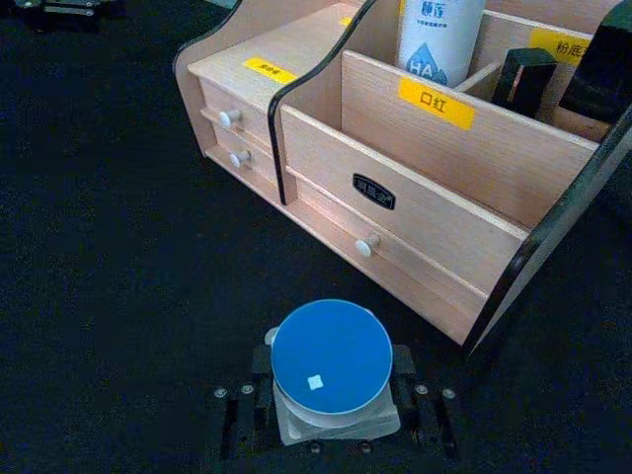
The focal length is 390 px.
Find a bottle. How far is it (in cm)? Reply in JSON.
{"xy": [439, 29], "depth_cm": 21.2}
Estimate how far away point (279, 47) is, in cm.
31.0
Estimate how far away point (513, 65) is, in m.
0.20
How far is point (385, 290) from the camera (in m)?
0.26
